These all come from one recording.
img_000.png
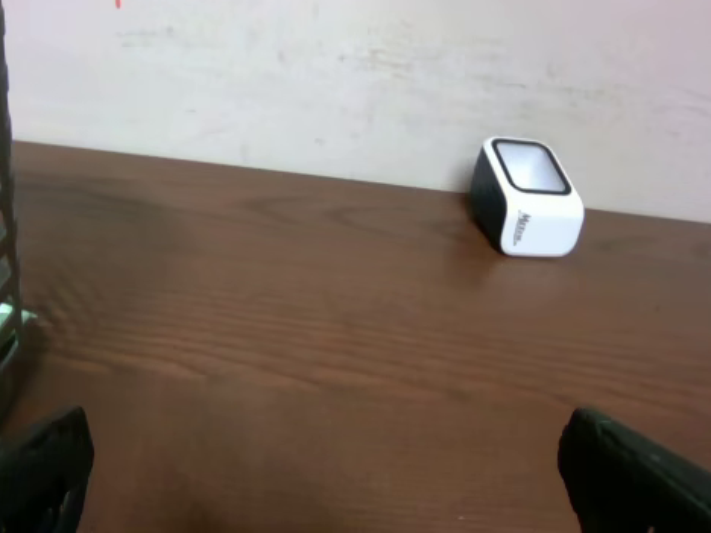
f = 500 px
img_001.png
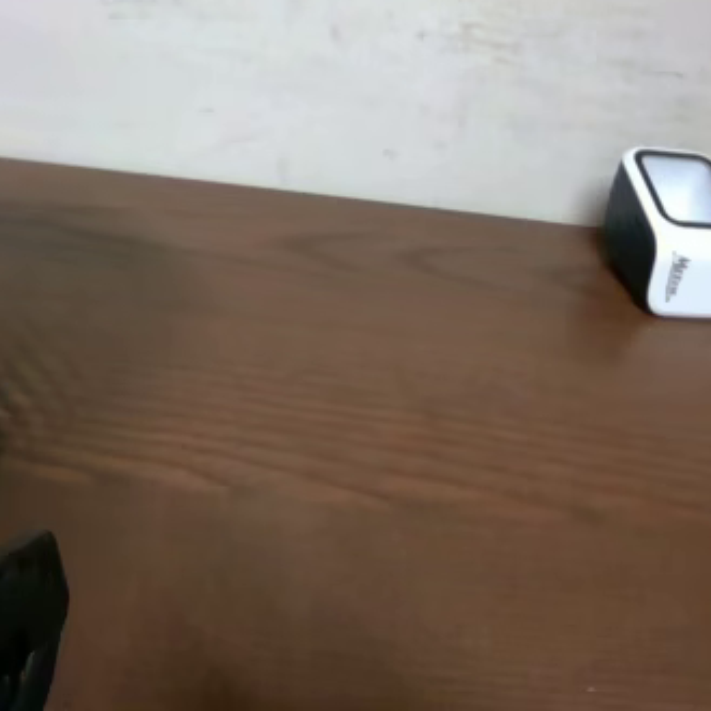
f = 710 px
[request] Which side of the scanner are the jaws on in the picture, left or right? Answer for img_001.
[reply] left
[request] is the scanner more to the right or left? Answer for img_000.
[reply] right
